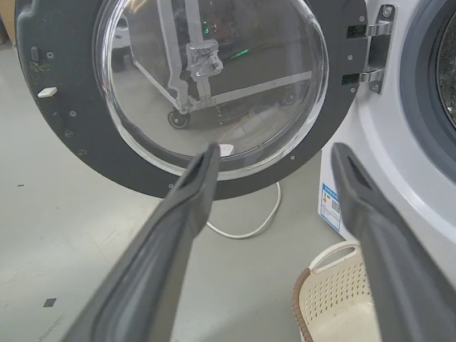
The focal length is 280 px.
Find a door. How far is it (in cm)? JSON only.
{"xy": [60, 46], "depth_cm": 31.4}
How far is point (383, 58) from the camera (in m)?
0.445
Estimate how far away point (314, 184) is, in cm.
88.9
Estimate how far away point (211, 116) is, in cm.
36.6
